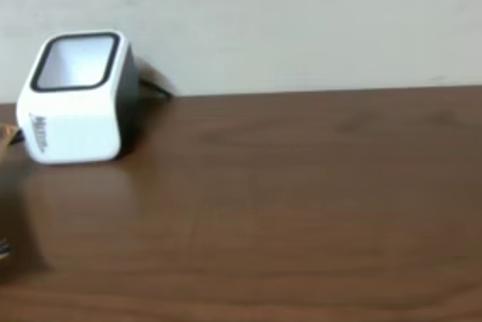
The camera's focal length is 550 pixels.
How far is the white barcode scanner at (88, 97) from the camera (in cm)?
48.0
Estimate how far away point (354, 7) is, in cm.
56.1
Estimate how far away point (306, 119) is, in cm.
55.0
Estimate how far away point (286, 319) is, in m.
0.32
